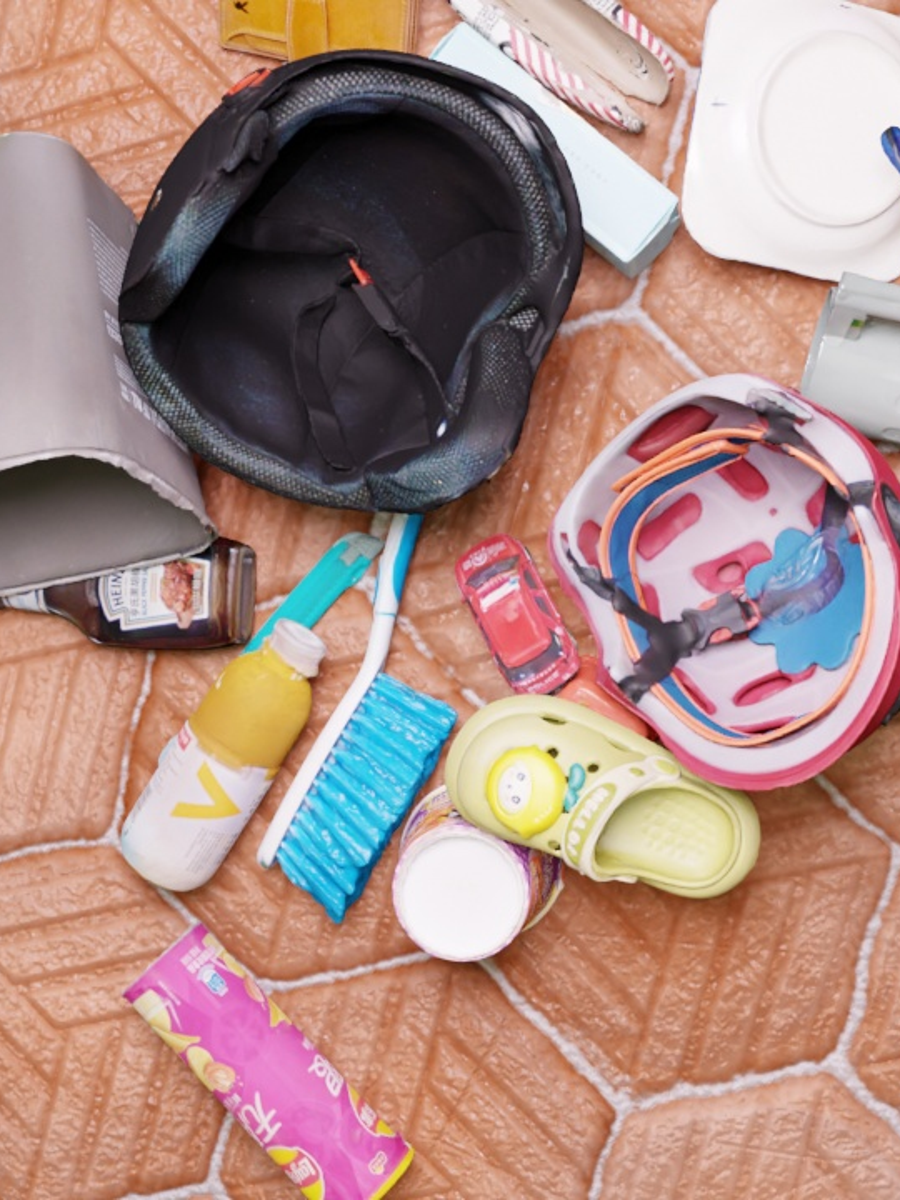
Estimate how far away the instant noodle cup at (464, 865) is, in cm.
96.7
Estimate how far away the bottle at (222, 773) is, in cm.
99.0
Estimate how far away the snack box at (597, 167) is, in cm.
93.8
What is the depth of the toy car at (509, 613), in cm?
95.2
